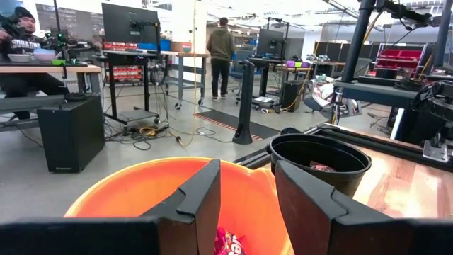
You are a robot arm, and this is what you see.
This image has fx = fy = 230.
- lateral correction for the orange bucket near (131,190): left
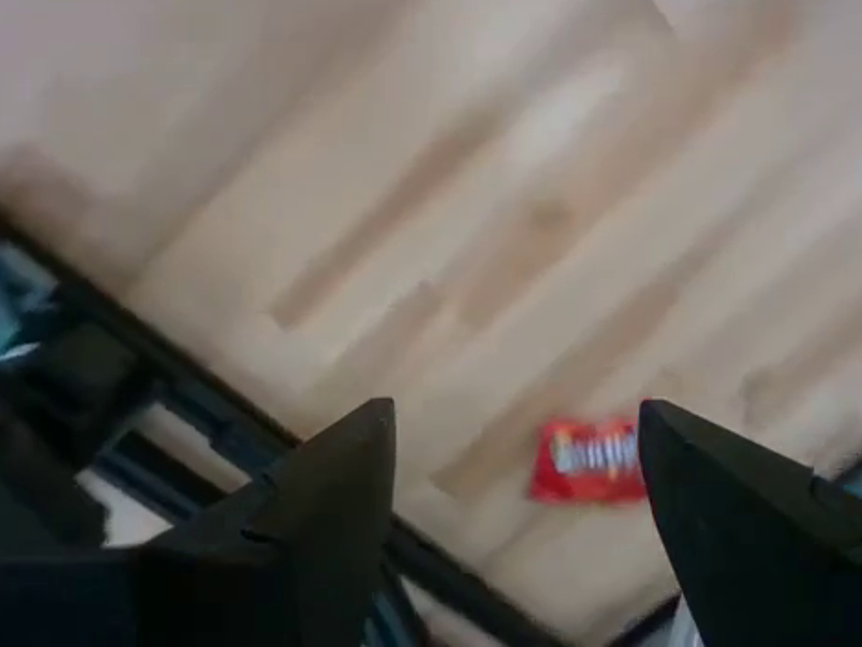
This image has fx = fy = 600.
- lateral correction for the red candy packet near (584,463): right
